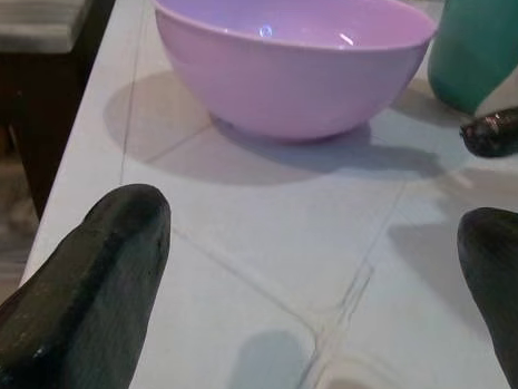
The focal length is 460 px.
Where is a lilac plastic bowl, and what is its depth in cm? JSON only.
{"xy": [292, 59], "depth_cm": 19.6}
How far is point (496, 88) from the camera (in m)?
0.271
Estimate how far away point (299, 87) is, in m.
0.208
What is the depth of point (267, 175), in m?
0.240
